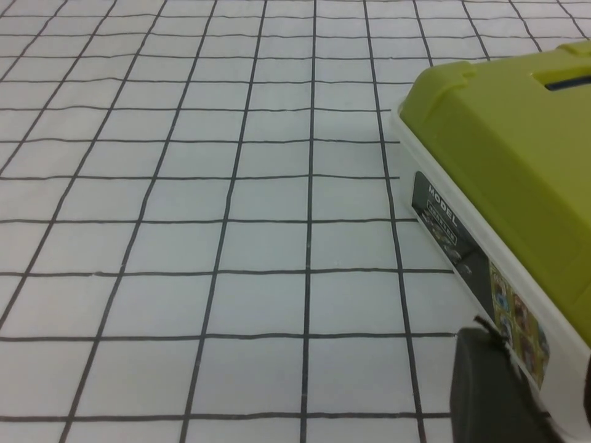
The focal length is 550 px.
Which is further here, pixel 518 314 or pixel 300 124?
pixel 300 124

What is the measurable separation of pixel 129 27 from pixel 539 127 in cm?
49.2

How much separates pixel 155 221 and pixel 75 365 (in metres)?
0.114

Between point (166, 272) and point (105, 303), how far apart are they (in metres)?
0.039

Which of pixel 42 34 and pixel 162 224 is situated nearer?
pixel 162 224

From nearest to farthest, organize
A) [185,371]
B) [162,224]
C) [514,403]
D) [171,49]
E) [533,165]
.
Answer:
[514,403], [533,165], [185,371], [162,224], [171,49]

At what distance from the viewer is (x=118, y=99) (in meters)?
0.503

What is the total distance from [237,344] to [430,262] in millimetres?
129

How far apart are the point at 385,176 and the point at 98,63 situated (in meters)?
0.318

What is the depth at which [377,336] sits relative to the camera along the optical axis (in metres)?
0.304

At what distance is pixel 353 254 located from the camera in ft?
1.153

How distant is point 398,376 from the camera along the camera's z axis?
0.937ft

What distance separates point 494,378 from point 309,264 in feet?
0.844

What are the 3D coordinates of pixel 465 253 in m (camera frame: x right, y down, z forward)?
(0.093, 0.018, 0.301)

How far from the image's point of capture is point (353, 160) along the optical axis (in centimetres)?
42.6

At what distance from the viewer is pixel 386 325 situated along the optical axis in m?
0.310

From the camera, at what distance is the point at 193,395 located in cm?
28.2

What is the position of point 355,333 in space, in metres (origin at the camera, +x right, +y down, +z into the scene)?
(0.033, 0.062, 0.306)

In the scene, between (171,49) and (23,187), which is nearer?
(23,187)

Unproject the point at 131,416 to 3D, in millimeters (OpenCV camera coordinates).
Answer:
(-79, 95, 275)

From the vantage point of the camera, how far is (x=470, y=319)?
30.9cm

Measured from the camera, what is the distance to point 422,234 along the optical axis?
362 millimetres

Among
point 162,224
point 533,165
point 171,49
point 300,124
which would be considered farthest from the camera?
point 171,49
